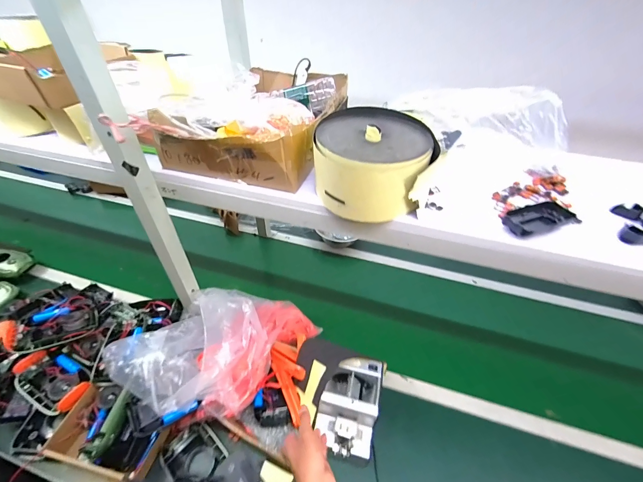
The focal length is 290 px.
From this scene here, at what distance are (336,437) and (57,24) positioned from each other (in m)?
0.81

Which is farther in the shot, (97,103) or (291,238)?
(291,238)

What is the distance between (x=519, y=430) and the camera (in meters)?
0.69

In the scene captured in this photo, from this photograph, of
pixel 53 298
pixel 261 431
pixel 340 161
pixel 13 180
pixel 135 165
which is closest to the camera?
pixel 340 161

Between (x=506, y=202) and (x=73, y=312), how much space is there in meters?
1.00

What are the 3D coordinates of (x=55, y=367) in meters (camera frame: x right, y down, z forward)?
(-0.632, 0.300, 0.681)

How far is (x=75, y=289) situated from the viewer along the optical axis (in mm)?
919

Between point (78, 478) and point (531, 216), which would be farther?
point (78, 478)

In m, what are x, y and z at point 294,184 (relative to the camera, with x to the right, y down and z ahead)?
(-0.048, -0.100, 0.506)

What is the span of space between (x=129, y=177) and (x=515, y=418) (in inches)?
39.64

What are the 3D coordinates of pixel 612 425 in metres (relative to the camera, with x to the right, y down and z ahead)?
(0.953, 0.602, 0.936)

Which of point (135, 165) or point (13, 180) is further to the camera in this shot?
point (13, 180)

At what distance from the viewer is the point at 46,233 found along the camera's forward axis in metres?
1.14

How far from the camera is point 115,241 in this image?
1.14 meters

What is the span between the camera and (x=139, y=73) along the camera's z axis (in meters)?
0.61

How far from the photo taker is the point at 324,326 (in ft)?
4.84

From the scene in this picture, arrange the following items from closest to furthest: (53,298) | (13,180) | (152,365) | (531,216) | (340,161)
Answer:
(340,161) → (531,216) → (152,365) → (53,298) → (13,180)

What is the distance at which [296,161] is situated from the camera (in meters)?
0.49

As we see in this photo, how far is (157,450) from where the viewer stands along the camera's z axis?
606 mm

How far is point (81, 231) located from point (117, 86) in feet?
2.94

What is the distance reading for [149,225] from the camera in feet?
1.95

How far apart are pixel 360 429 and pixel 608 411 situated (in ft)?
3.03

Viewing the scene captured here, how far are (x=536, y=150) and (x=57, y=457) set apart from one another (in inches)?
44.06
